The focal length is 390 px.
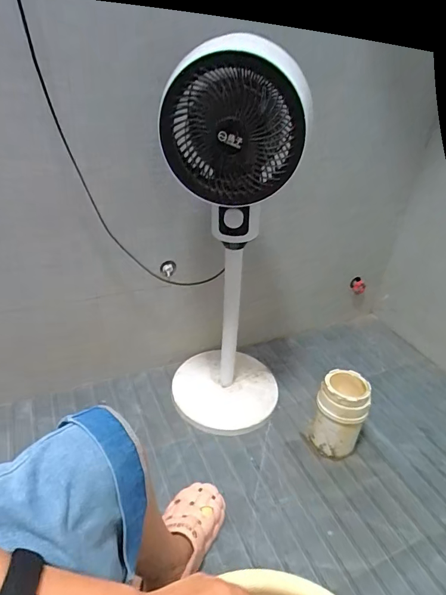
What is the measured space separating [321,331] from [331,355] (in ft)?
0.331

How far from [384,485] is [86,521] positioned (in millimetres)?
720

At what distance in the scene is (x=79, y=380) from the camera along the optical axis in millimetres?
1043

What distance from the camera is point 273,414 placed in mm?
981

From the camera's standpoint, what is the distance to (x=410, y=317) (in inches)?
50.13

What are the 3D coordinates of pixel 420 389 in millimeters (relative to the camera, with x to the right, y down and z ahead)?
(563, 263, 1113)

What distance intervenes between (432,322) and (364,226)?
1.248ft

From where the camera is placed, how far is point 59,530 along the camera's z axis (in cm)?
33.0

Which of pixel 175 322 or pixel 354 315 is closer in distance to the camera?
pixel 175 322

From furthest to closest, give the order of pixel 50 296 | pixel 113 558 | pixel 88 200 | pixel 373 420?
pixel 373 420 > pixel 50 296 > pixel 88 200 > pixel 113 558

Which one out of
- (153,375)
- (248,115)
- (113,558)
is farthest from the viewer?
(153,375)

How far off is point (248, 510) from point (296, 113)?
72.8cm

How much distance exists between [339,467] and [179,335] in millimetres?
514

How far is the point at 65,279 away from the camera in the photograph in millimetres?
879

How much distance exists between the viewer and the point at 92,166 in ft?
2.640

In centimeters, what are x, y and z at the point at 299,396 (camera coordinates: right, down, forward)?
(20.6, 26.7, 105.4)

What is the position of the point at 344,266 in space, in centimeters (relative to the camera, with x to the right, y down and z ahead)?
(38.9, -10.0, 124.4)

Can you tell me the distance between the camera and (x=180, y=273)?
1003 millimetres

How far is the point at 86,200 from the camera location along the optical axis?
79.1cm

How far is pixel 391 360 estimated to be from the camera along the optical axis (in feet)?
3.958

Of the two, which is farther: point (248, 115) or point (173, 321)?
point (173, 321)

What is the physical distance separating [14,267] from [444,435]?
1.092 metres

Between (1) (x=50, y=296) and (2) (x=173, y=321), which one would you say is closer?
(1) (x=50, y=296)
